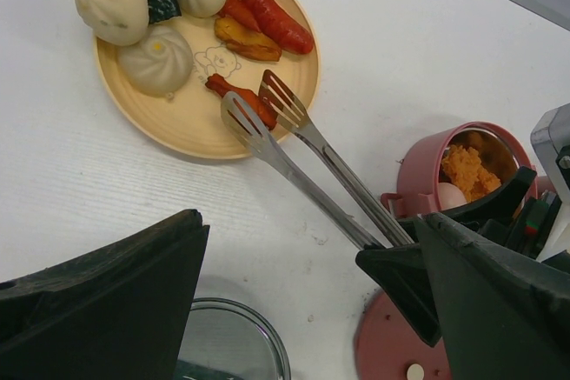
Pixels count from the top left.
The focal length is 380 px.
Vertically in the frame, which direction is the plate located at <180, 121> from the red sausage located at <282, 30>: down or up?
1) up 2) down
2
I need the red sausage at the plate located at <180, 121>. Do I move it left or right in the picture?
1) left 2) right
1
